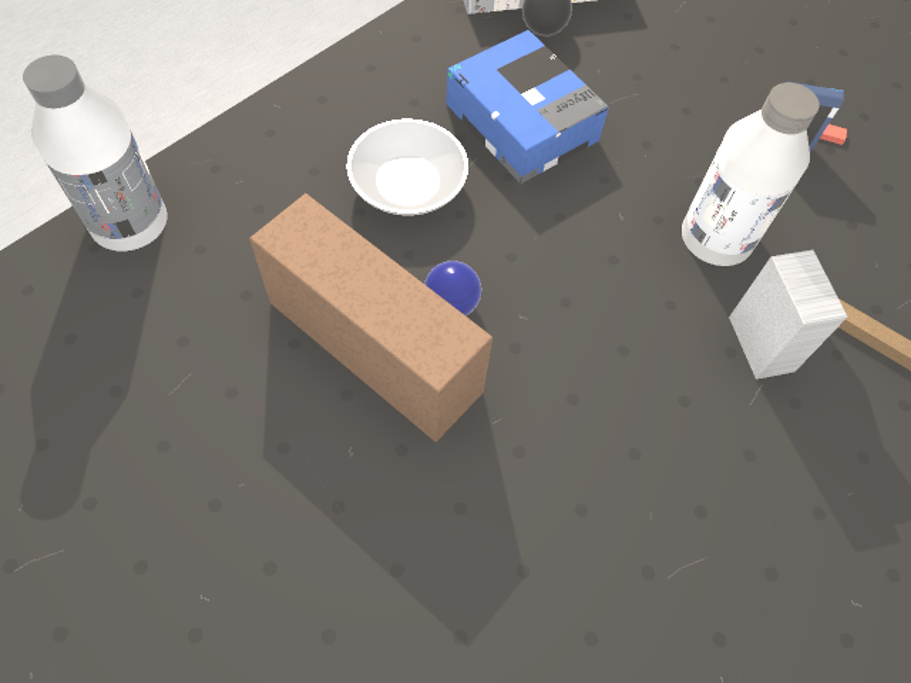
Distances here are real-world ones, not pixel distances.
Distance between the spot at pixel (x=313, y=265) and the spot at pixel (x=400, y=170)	6.4 in
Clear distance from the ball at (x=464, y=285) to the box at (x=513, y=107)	4.0 in
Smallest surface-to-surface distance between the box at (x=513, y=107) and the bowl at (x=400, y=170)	1.1 in
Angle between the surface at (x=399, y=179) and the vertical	90 degrees
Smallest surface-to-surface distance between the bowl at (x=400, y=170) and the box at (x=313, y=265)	2.0 in
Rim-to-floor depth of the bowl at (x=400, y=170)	0.7 in
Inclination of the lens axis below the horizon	62 degrees
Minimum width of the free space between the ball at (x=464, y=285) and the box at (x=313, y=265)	0.7 in
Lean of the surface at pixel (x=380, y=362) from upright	0 degrees
